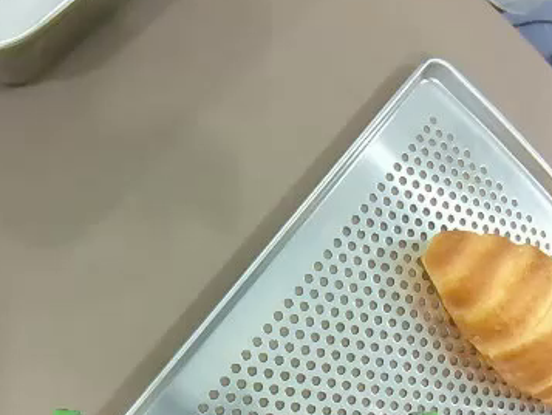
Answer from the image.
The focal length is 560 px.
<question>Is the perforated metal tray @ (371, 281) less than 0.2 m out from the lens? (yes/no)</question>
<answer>No</answer>
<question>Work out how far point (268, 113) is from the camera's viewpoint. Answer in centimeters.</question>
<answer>About 29.2 cm</answer>
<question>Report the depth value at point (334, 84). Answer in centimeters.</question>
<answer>About 30.6 cm</answer>
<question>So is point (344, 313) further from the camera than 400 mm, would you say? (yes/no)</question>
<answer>No</answer>
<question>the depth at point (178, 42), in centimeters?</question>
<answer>About 28.9 cm</answer>
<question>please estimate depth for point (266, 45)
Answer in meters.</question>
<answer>About 0.301 m</answer>
